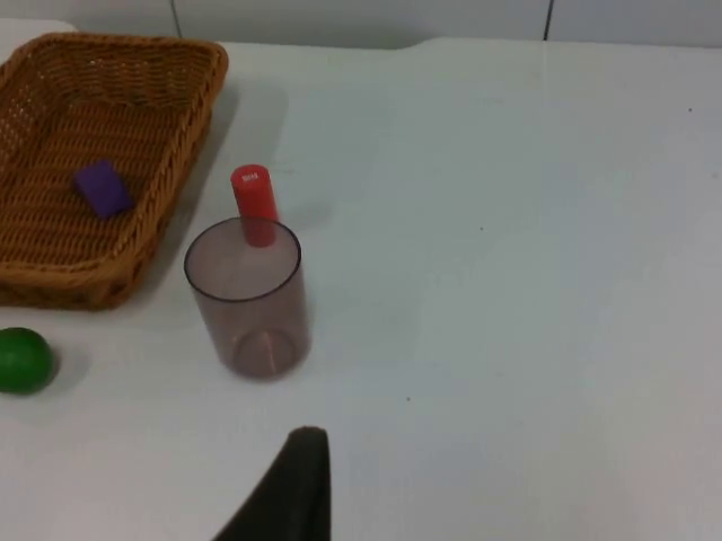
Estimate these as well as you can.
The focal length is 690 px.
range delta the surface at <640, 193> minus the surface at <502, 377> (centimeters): 11.5
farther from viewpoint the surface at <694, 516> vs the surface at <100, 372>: surface at <100, 372>
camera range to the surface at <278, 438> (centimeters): 43.6
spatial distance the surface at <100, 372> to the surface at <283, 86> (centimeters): 36.0
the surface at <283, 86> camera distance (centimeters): 69.8
